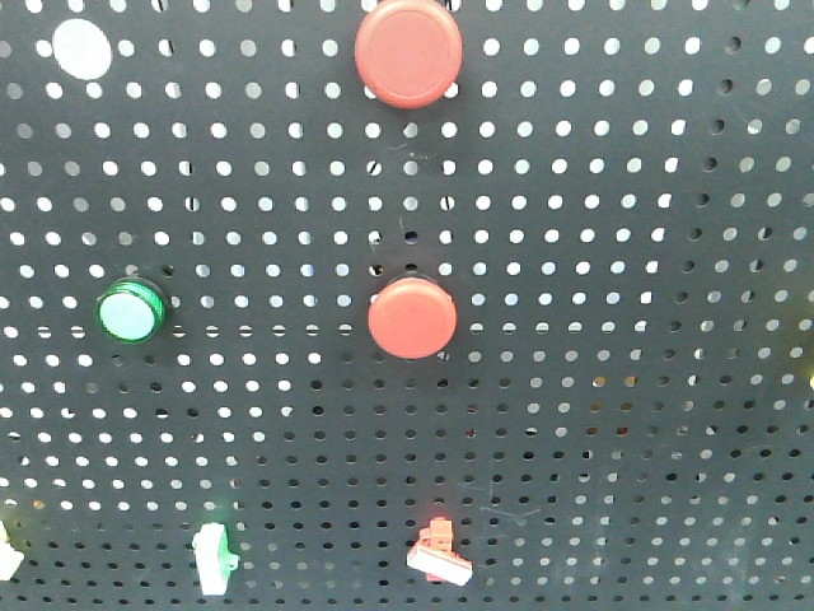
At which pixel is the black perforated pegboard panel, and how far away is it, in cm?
(537, 332), 30.0 cm
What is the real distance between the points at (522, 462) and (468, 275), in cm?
11.6
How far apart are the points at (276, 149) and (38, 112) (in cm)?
9.6
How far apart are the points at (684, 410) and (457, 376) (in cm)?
12.2
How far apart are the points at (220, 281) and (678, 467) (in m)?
0.260
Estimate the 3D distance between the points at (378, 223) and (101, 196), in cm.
12.0
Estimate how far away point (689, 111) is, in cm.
25.8
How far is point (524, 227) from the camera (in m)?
0.277
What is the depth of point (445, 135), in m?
0.260
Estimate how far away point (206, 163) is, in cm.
26.3
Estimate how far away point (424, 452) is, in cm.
33.2
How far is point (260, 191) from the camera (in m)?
0.269
